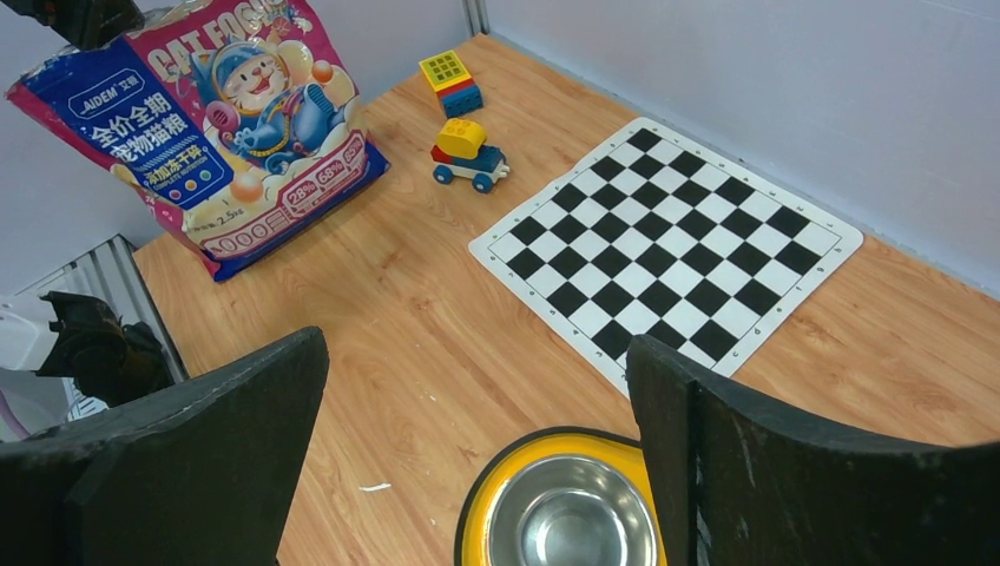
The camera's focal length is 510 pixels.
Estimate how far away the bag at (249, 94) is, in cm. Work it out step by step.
True size ≈ 28.3 cm
Endpoints: (122, 180), (329, 42)
Size in the image = √((329 - 122)² + (180 - 42)²) = 249 px
Depth = focal length · true size / size in the image = 510 · 28.3 / 249 = 58.0 cm
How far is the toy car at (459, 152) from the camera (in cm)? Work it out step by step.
True size ≈ 10.3 cm
Endpoints: (433, 146), (506, 164)
Size in the image = √((506 - 433)² + (164 - 146)²) = 75 px
Depth = focal length · true size / size in the image = 510 · 10.3 / 75 = 70.0 cm
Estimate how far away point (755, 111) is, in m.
0.62
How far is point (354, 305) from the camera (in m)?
0.64
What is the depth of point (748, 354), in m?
0.52
